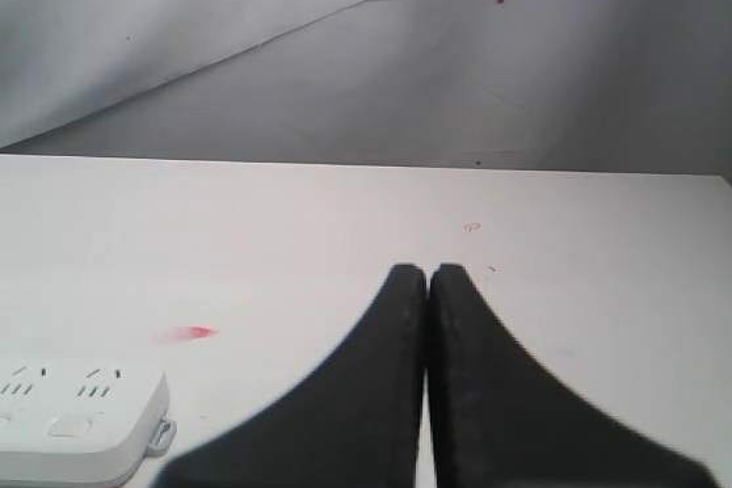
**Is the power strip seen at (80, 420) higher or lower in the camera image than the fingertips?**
Lower.

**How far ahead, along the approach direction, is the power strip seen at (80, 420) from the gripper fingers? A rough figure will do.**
Approx. 17 cm.

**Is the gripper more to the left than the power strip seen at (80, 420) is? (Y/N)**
N

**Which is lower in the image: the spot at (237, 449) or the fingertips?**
The spot at (237, 449).

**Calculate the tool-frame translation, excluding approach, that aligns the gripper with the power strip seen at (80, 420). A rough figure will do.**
Left by 17 cm; down by 17 cm.

